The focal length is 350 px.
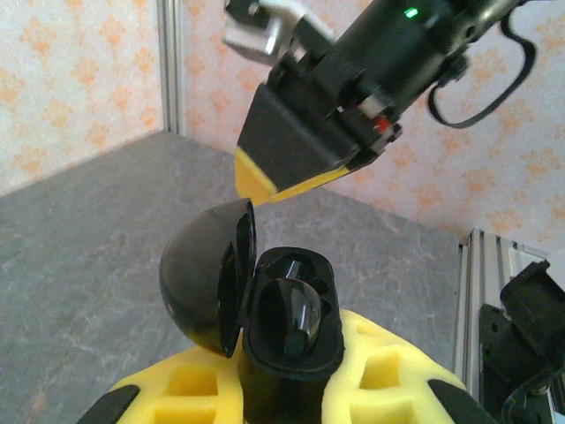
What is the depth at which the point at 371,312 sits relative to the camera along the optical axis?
471 mm

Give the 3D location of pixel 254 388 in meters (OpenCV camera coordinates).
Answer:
(-0.004, 0.033, 0.065)

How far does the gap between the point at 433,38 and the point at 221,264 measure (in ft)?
0.549

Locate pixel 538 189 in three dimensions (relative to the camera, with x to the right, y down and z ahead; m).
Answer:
(0.452, -0.041, 0.596)

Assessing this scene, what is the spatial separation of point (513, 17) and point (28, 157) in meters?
0.806

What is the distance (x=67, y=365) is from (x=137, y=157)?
0.462 m

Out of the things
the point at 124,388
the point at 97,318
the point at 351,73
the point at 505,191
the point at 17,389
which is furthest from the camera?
the point at 505,191

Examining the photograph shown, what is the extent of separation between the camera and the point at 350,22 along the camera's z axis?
0.601 m

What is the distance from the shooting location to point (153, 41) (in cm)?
74.3

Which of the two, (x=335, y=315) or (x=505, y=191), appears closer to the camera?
(x=335, y=315)

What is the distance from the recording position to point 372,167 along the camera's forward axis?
713 mm

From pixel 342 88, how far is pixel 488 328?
45.3 cm

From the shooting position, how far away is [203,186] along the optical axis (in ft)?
2.186

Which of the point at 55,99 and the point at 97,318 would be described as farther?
the point at 55,99

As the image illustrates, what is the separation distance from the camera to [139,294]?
441mm

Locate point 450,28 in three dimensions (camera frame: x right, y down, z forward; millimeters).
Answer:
(84, -90, 167)

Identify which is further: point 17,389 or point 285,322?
point 17,389

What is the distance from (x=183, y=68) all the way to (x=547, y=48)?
68.6 cm

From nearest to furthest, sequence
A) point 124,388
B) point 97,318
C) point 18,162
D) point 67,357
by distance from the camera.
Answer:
point 124,388, point 67,357, point 97,318, point 18,162

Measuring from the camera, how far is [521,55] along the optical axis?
524mm

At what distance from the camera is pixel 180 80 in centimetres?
80.8

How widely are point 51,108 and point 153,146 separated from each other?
21.0 cm

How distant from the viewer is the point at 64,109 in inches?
24.45
